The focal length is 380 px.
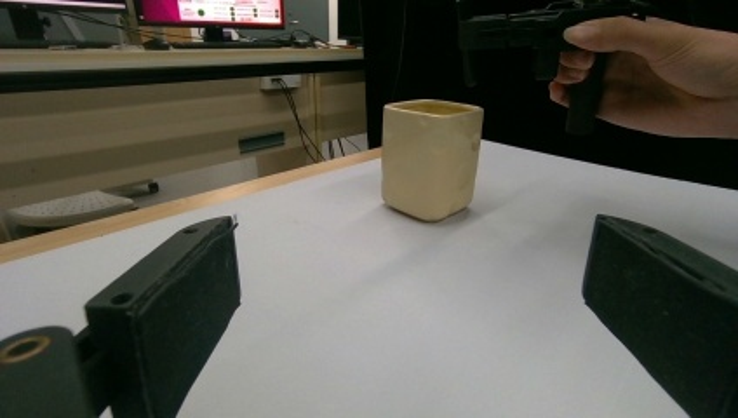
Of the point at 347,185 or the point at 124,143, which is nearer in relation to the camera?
the point at 347,185

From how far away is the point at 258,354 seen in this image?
0.225 meters

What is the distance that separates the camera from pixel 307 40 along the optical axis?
1835mm

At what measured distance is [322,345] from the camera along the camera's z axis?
0.763 feet

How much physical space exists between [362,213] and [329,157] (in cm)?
143.9

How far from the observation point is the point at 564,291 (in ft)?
0.934

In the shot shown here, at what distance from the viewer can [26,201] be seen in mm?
1137

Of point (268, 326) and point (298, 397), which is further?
point (268, 326)

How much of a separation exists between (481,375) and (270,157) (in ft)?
6.308

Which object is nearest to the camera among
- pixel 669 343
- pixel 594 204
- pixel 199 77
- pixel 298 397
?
pixel 669 343

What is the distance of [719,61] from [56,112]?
1447 millimetres

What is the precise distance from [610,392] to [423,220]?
217 mm

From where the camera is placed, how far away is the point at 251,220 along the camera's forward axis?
0.390m

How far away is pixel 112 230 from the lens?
0.405 metres

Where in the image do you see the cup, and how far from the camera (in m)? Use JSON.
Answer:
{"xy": [432, 157], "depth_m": 0.350}

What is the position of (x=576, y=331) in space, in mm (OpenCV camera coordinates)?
(135, 80, 245)

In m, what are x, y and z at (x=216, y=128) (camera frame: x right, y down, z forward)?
(-0.588, -0.311, 1.448)

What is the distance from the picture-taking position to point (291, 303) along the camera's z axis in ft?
0.883
